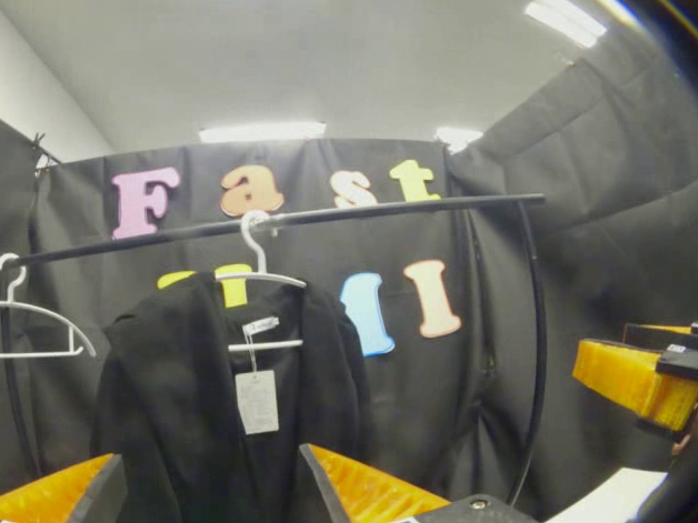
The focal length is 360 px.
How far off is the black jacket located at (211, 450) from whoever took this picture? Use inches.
12.3 in
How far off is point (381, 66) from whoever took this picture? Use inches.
86.3 in
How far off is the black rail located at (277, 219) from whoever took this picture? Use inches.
19.7 in
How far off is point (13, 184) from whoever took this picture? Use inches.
35.2 in
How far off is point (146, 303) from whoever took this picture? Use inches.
13.1 in
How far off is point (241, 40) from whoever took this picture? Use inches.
73.8 in
